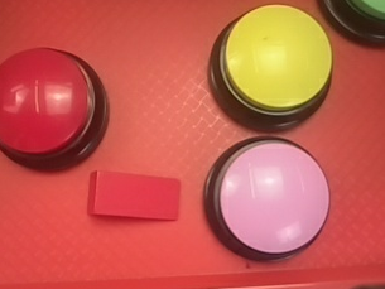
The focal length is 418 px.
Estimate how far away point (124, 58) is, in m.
0.316
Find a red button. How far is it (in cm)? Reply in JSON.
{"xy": [43, 106], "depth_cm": 28.2}
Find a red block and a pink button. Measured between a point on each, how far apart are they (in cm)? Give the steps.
Red block: at (133, 196), depth ≈ 30.0 cm
Pink button: at (270, 196), depth ≈ 28.2 cm
Gap in the image plane ≈ 9.5 cm
Depth gap = 30.0 - 28.2 = 1.8 cm
Straight-line distance = √(gap in the image plane² + depth gap²) = √(9.5² + 1.8²) = 9.7 cm
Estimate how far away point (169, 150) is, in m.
0.311
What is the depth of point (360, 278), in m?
0.295
